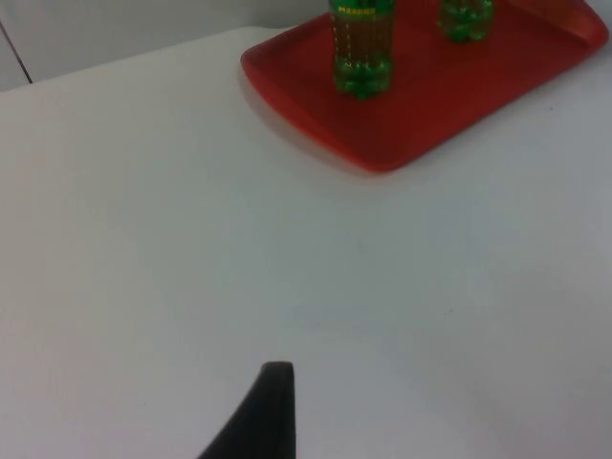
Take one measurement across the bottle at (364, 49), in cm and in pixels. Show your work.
True size ≈ 5.7 cm
Endpoints: (335, 49), (390, 49)
Size in pixels = 390 - 335 = 55 px
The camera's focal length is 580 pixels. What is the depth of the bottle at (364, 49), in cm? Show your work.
Depth = focal length · true size / size in pixels = 580 · 5.7 / 55 = 60.1 cm
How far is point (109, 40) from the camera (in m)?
0.699
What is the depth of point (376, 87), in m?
0.626
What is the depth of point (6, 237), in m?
0.543
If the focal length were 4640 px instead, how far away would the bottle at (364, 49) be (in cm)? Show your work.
Depth = focal length · true size / size in pixels = 4640 · 5.7 / 55 = 480.9 cm
